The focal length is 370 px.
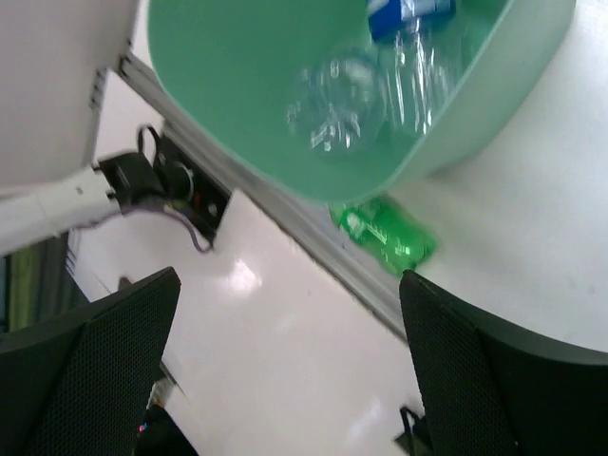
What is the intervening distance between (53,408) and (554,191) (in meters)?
0.398

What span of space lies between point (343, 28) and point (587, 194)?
0.897 feet

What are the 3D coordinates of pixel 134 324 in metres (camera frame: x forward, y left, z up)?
(0.112, 0.051, -0.027)

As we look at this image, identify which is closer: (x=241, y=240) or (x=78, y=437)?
(x=78, y=437)

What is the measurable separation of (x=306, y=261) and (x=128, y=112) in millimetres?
479

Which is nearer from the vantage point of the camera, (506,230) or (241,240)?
(506,230)

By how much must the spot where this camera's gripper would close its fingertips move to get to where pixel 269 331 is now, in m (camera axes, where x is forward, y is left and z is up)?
(0.453, 0.050, -0.141)

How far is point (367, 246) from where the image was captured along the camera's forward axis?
1.351 feet

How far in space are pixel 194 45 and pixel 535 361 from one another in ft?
0.897

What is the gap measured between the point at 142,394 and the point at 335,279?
1.325 feet

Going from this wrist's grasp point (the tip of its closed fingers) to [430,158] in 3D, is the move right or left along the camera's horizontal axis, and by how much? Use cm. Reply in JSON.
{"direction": "right", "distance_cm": 7.1}

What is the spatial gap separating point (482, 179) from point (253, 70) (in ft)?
0.817

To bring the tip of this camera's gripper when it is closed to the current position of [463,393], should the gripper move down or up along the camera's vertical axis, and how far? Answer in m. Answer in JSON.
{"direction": "down", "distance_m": 0.023}

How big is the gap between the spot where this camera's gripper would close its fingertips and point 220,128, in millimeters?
126

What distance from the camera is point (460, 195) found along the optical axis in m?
0.394

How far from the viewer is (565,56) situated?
319 millimetres

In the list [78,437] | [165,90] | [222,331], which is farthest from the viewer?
[222,331]

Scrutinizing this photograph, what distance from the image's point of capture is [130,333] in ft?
0.358

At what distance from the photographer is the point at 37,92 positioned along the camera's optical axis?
69.3cm

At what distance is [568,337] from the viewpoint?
36.1 cm

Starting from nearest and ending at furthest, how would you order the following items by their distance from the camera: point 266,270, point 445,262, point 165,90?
point 165,90 → point 445,262 → point 266,270

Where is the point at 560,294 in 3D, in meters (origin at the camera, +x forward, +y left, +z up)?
(0.357, -0.248, -0.058)

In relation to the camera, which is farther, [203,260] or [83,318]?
[203,260]

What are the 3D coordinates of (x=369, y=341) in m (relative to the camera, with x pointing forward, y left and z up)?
(0.494, -0.086, -0.143)

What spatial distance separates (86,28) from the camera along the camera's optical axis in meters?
0.681

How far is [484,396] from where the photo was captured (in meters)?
0.079

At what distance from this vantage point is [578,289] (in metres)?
0.348
